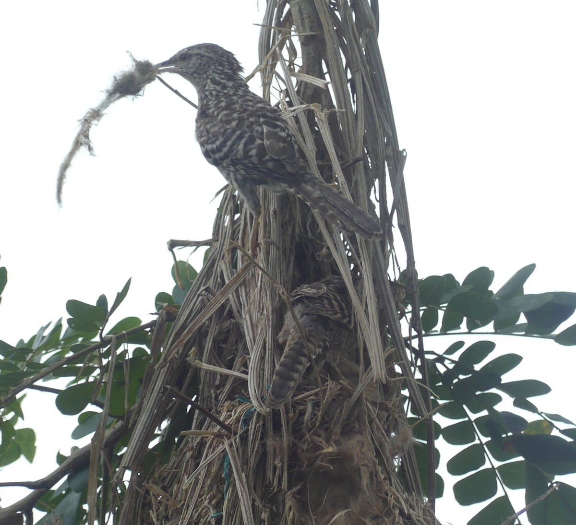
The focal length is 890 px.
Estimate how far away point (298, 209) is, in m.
0.535
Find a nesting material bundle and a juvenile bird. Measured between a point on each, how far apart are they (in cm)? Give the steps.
Nesting material bundle: at (95, 114), depth ≈ 53.2 cm
Juvenile bird: at (254, 138), depth ≈ 54.7 cm
Difference in the image plane ≈ 9.6 cm
Depth difference = 54.7 − 53.2 = 1.5 cm
Straight-line distance = √(difference in the image plane² + depth difference²) = √(9.6² + 1.5²) = 9.7 cm
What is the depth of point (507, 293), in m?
0.540
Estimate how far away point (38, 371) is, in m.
0.499
